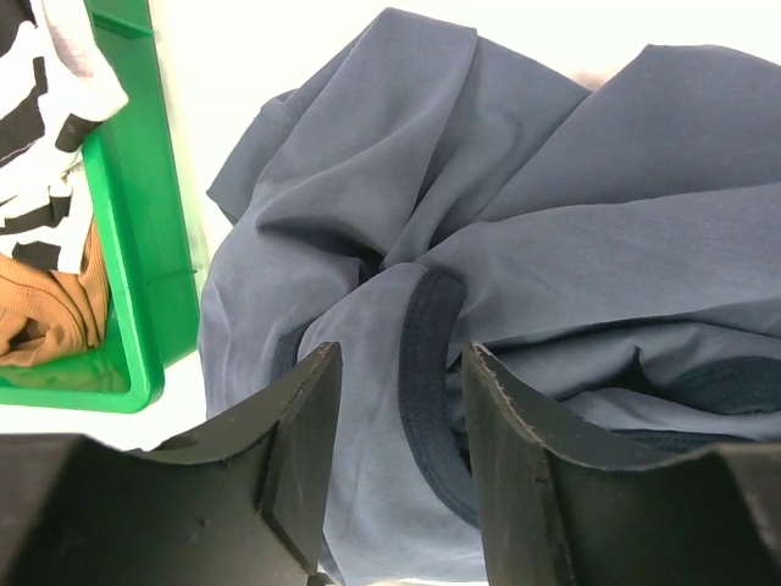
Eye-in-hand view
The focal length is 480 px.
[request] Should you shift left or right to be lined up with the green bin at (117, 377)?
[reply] left
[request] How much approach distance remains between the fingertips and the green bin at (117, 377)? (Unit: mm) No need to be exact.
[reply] 52 mm
